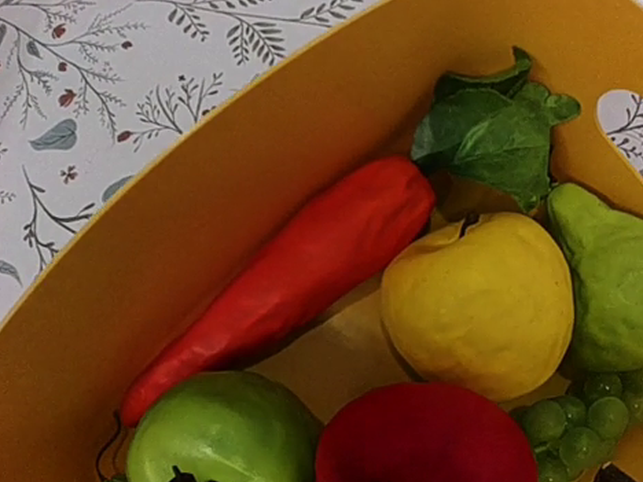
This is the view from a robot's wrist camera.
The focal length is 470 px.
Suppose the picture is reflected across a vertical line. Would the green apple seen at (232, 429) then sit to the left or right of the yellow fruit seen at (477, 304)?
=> right
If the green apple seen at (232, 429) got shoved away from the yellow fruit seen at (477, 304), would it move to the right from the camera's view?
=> no
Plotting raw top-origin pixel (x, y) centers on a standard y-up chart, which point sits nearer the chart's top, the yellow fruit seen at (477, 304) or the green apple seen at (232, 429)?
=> the green apple
